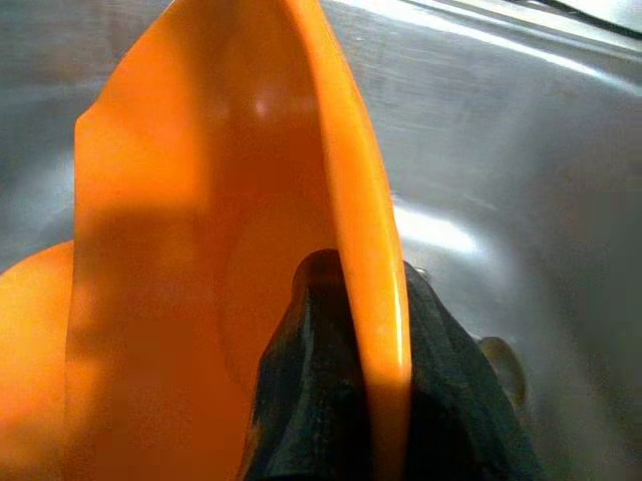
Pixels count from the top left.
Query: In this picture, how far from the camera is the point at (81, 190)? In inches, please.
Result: 7.0
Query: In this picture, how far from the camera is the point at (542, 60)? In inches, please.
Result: 11.5
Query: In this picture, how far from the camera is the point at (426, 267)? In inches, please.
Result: 14.4
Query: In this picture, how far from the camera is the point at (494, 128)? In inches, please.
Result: 12.7
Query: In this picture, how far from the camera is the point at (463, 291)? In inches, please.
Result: 14.3
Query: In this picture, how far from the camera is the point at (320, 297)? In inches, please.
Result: 2.7
